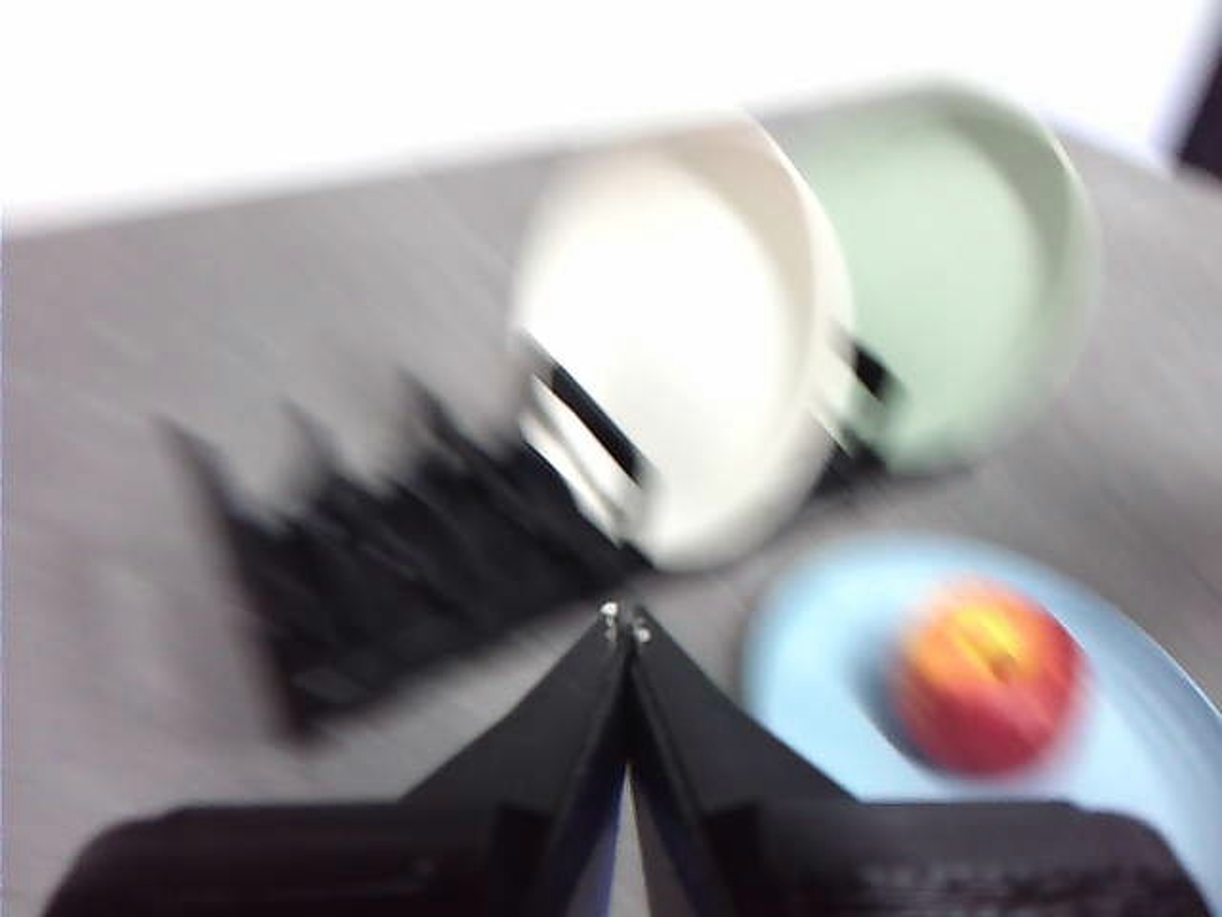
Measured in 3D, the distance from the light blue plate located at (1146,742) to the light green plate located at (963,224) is 28.3 centimetres.
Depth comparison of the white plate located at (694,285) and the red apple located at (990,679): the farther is the white plate.
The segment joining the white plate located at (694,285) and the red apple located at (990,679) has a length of 22.7 centimetres.
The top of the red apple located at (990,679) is 7.2 centimetres above the table.
